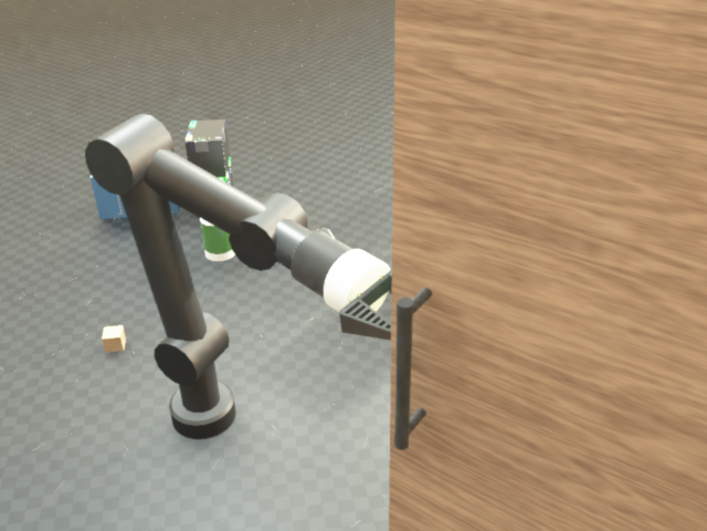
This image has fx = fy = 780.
Please report the distance between the lens and the cube seen at (114, 339). A rough figure will do.
117 cm.

closer one? pixel (325, 247) / pixel (228, 352)
Pixel (325, 247).

How far is pixel (219, 260) from where the picture was taken? A rough figure will do.
139 cm.

Which of the two, pixel (354, 324) or pixel (703, 58), is further from the camera?
Pixel (354, 324).

I want to know how far pixel (219, 248) is from the camera. A rough figure will do.
137 cm.

From where this photo was taken, how far away is pixel (168, 365)? A rough figure will do.
98 cm.

